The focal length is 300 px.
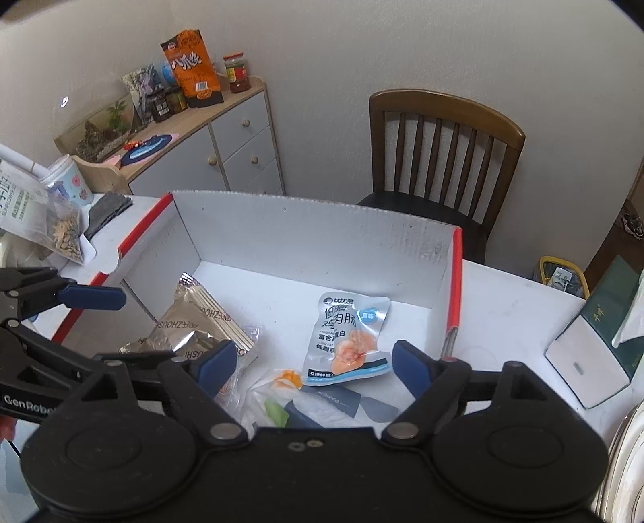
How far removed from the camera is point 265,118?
911mm

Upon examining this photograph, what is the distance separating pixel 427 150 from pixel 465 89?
0.24 metres

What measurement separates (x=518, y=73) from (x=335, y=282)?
79.1cm

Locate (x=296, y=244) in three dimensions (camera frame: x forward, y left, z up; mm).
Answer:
(278, 18, 29)

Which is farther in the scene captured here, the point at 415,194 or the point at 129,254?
the point at 415,194

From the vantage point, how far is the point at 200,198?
27.4 cm

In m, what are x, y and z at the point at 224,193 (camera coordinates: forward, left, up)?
(0.260, 0.083, 0.075)

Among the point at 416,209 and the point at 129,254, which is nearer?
the point at 129,254

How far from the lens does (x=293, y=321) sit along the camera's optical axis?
0.29m

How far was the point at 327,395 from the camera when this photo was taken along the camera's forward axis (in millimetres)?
203

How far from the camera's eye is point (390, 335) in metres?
0.27

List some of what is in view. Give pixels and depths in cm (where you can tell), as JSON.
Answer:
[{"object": "seed bag", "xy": [36, 217]}, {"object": "tissue box", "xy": [604, 330]}, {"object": "clear wrapped pack", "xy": [314, 402]}, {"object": "grey cabinet", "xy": [226, 137], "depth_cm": 76.3}]

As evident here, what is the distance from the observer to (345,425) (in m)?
0.18

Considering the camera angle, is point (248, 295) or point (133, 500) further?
point (248, 295)

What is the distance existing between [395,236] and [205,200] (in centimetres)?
18.1

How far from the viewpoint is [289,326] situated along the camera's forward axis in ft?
0.95

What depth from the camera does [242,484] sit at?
0.04m

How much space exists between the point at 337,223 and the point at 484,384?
184mm
